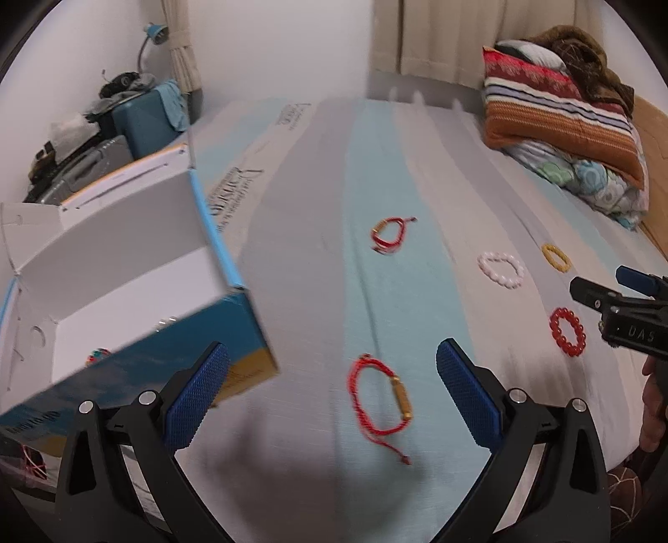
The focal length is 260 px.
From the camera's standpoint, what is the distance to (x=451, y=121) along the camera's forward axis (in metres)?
0.820

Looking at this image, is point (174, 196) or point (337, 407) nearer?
point (337, 407)

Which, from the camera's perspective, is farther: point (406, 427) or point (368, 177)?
point (368, 177)

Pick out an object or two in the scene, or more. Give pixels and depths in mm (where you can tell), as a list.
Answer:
- bed [301, 259]: 320 mm
- open box [125, 267]: 274 mm
- red cord bracelet [382, 403]

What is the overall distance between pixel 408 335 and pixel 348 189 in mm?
302

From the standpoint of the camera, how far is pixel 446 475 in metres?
0.154

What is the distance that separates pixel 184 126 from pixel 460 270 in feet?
4.045

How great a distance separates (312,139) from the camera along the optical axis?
2.178ft

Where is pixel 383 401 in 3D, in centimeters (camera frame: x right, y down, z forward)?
(4.5, 11.1, 20.3)

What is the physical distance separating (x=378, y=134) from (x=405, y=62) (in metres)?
0.453

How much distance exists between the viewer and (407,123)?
77.2 centimetres

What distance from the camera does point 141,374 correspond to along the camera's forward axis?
0.389 feet

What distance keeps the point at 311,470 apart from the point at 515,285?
1.075 feet

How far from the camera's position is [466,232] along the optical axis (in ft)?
1.198

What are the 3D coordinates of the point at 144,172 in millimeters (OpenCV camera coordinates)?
(-387, -211, 394)

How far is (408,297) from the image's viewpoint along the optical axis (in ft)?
0.917

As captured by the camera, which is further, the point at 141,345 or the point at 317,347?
the point at 317,347

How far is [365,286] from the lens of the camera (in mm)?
290
